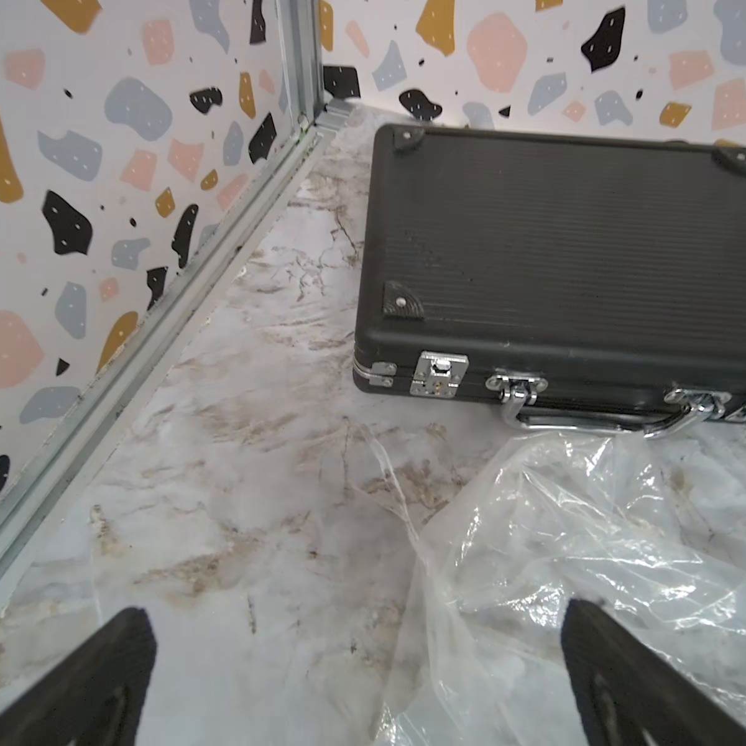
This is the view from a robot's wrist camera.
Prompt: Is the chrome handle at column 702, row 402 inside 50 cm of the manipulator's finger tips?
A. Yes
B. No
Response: A.

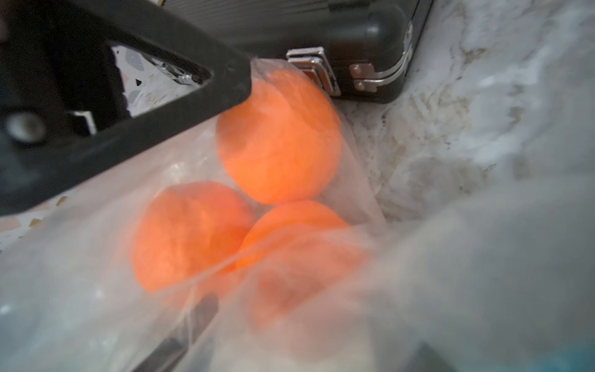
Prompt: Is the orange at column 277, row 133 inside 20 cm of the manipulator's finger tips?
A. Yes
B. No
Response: A.

